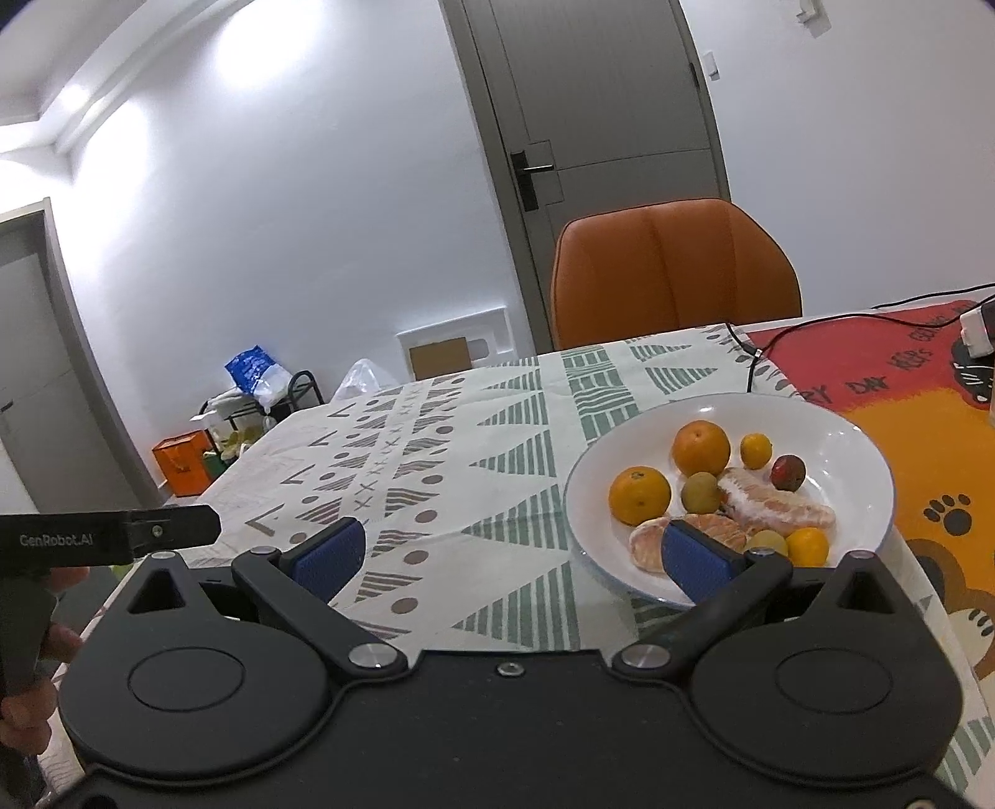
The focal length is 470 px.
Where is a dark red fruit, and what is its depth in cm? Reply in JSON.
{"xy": [789, 467], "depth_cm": 25.7}
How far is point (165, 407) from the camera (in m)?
2.137
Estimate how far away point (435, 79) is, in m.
1.417
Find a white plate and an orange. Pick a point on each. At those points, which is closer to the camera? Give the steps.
White plate: pixel (847, 478), depth ≈ 23.4 cm
Orange: pixel (640, 493), depth ≈ 27.0 cm
Depths: 23.4 < 27.0
Closer: white plate
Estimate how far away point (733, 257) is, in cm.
77.2
